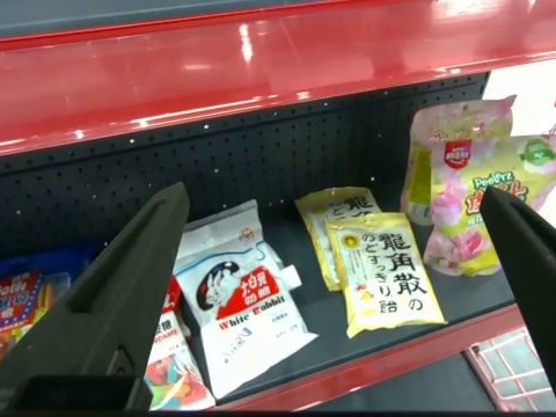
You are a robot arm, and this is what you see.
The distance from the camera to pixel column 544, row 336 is 8.7 centimeters.
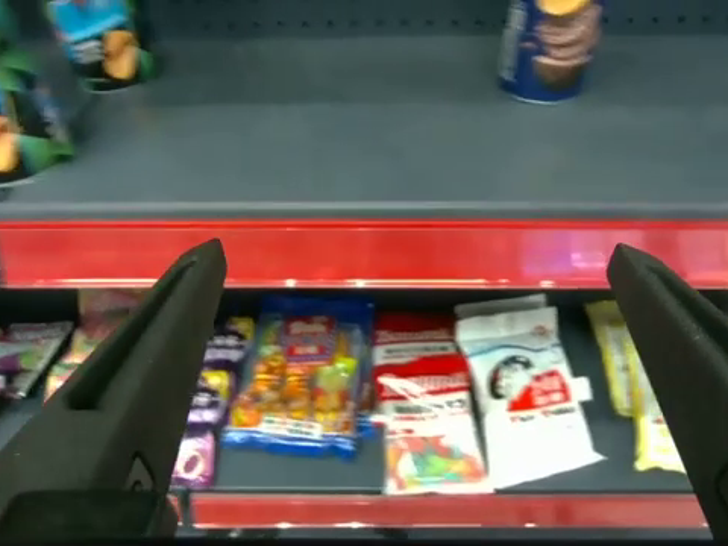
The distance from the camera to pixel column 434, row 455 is 59.2 centimeters.
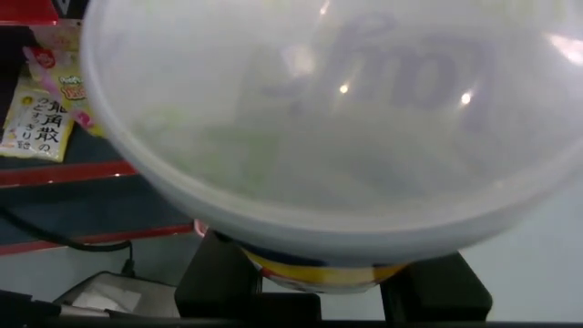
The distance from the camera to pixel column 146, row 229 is 102.1 centimeters.
